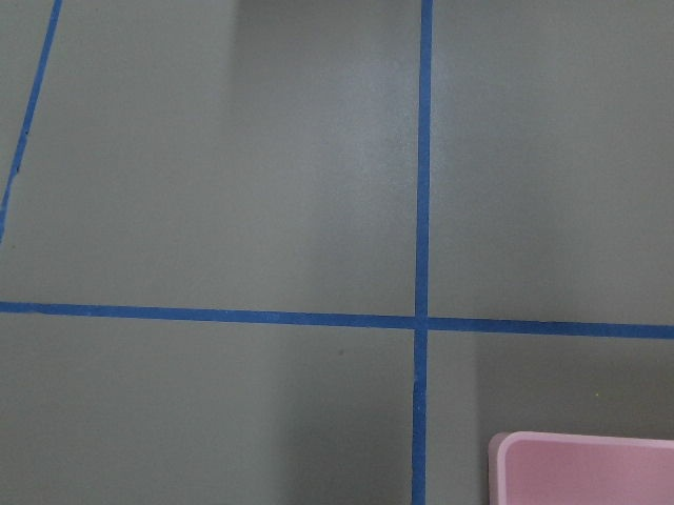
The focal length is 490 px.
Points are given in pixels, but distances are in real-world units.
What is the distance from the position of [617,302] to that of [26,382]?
0.494 m

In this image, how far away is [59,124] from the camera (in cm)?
49.2

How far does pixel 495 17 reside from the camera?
0.449 meters

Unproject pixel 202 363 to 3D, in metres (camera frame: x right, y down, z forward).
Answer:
(-0.113, 0.094, 0.405)

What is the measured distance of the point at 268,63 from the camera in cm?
47.2

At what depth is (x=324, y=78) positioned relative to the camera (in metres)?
0.459

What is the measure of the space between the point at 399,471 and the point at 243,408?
0.130m

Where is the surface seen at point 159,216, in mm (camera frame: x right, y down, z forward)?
(-164, -32, 447)

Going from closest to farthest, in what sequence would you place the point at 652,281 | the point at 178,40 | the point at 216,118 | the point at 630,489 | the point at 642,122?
the point at 630,489 → the point at 652,281 → the point at 642,122 → the point at 216,118 → the point at 178,40

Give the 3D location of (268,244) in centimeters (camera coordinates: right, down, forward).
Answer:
(-6.1, -0.6, 42.4)

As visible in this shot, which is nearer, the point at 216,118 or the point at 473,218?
the point at 473,218

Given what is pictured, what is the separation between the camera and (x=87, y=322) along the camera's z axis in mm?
430

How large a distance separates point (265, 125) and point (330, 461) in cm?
29.6

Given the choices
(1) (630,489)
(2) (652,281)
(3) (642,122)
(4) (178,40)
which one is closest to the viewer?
(1) (630,489)

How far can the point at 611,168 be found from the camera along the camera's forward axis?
0.397 m

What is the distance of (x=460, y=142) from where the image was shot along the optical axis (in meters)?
0.422

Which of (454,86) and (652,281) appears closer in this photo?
(652,281)

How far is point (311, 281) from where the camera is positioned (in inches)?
16.12

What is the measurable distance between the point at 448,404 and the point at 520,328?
81 millimetres

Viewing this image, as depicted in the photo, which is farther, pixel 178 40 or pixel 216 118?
pixel 178 40

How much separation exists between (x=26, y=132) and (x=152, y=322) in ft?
0.831

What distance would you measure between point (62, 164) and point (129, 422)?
0.849 ft

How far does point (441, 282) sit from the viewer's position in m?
0.393
